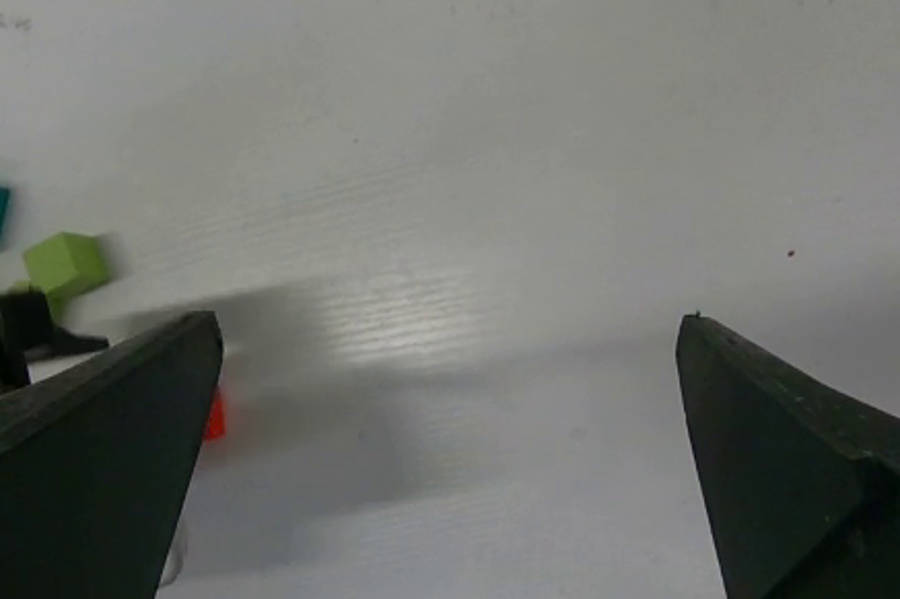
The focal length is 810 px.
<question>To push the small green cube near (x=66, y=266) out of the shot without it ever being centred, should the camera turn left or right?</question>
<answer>Right.</answer>
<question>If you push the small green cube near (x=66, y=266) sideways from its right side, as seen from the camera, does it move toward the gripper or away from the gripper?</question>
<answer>Away from the gripper.</answer>
